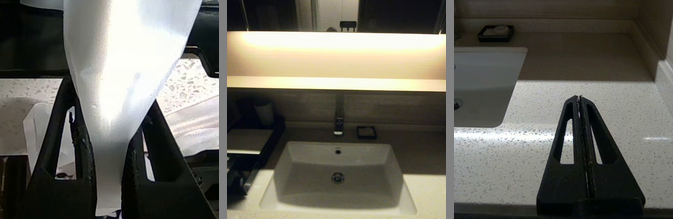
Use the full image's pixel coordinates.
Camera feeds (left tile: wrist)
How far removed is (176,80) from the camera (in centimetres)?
22.7

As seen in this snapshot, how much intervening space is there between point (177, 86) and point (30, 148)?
0.111m

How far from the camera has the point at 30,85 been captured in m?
0.207

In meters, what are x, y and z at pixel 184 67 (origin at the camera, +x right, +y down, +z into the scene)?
(0.048, -0.027, 0.217)

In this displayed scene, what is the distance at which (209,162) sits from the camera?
410 millimetres

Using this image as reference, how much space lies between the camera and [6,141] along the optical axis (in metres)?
0.257

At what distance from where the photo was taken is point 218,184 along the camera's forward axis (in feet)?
1.470

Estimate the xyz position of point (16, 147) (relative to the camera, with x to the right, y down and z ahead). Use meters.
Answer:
(-0.079, 0.032, 0.267)

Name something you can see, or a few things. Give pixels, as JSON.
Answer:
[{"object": "white tube", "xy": [130, 22]}]

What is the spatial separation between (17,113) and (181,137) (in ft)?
0.439

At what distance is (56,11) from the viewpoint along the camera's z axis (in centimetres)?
14.4

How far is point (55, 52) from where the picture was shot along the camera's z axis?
0.132 meters

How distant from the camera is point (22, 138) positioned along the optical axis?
0.843 ft
